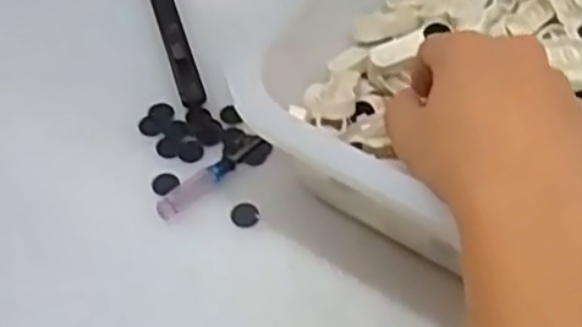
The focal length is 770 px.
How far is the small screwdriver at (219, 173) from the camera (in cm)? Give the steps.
Edges: (160, 217), (266, 141)
Actual span parallel to the image plane ≈ 7.1 cm
Apparent span = √((266 - 160)² + (217 - 141)²) = 130 px
Depth = focal length · actual span / apparent span = 770 · 7.1 / 130 = 42.1 cm
